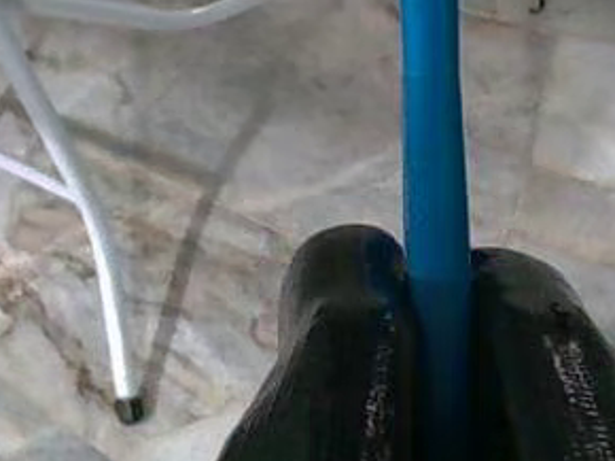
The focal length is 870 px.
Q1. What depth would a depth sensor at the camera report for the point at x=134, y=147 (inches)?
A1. 43.5 inches

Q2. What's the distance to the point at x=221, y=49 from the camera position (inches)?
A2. 42.9 inches

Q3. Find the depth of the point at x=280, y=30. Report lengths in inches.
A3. 41.6 inches

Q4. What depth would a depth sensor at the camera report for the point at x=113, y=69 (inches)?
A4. 46.1 inches

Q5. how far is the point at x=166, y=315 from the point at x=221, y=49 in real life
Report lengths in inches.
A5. 13.4 inches

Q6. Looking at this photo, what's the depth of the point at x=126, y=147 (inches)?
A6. 43.7 inches

